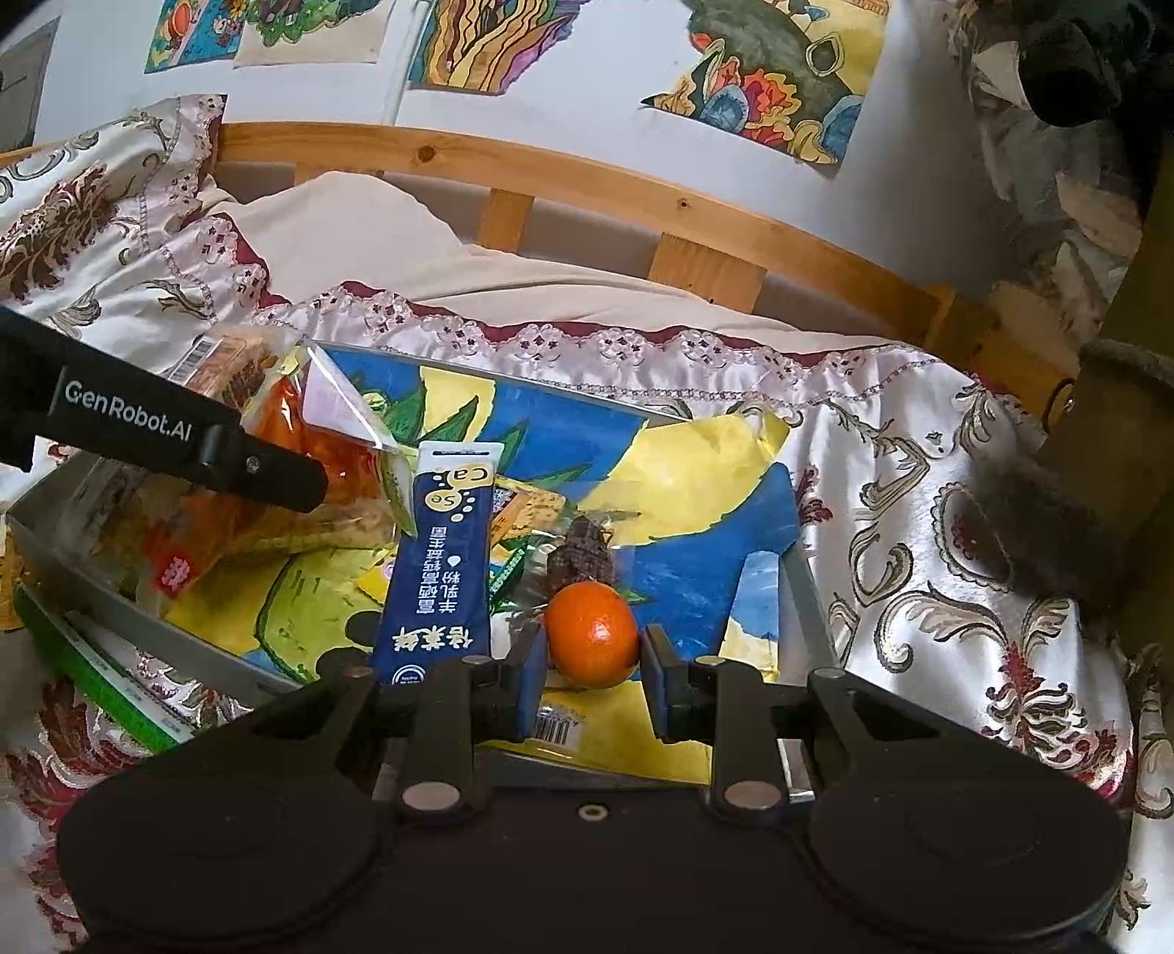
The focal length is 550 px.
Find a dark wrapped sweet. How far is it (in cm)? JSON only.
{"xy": [583, 550], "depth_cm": 23.8}
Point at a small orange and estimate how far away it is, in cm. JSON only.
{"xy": [591, 635], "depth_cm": 14.0}
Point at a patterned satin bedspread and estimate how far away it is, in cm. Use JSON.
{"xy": [953, 558], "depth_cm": 26.1}
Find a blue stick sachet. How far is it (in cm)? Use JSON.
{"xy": [440, 565], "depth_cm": 20.5}
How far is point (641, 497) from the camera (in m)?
0.319
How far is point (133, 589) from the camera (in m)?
0.148
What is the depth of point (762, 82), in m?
0.466
